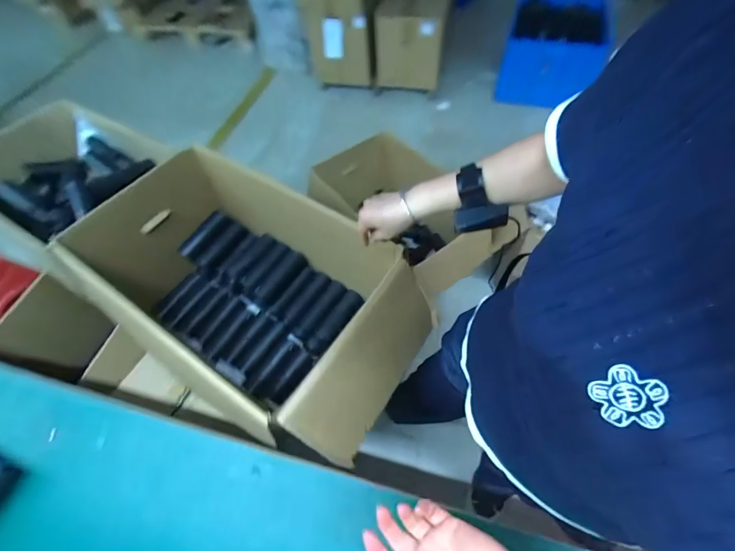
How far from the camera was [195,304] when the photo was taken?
3.351ft

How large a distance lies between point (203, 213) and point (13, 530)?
73.3 cm

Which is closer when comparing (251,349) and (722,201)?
(722,201)

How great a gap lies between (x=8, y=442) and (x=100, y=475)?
0.152m

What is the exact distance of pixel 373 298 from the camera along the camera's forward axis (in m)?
0.611

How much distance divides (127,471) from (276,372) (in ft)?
1.234

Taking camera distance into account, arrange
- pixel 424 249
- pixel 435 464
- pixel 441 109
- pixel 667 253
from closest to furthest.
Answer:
1. pixel 667 253
2. pixel 435 464
3. pixel 424 249
4. pixel 441 109

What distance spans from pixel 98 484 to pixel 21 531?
0.098m

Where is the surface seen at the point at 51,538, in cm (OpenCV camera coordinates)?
(-46.7, 39.0, 50.4)

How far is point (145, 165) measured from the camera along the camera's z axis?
1.020 m

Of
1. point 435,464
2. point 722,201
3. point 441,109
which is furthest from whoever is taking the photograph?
point 441,109

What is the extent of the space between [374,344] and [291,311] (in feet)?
1.266

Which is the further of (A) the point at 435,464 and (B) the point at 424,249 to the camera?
(B) the point at 424,249

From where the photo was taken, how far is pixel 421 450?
3.742ft

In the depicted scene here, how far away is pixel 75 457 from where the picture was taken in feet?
1.804

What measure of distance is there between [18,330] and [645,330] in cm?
165.8

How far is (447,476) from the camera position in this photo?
1106mm

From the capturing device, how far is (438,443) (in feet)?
3.654

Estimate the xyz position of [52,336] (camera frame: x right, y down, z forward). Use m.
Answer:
(-1.136, 0.221, 1.230)

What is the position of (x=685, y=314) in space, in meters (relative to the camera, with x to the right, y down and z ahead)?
(0.168, 0.021, 0.179)

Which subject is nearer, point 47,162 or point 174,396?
point 174,396

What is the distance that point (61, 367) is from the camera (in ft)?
4.168

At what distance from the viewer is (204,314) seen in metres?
1.016
